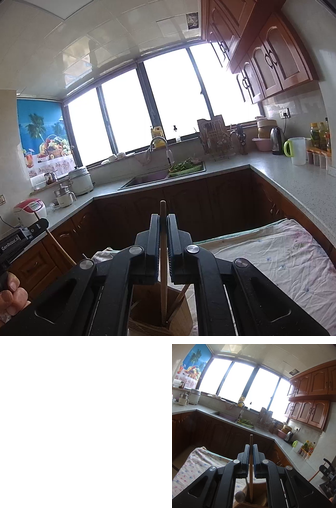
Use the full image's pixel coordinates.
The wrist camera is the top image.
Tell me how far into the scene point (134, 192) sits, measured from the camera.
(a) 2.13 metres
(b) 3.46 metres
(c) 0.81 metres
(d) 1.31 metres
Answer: d
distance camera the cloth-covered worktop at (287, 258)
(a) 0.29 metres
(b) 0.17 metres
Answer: a
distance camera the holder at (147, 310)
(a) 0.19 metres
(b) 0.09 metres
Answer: a
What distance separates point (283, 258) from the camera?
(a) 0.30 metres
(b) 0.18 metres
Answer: a
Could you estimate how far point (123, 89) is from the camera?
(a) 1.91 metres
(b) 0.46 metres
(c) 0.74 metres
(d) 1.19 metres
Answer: a
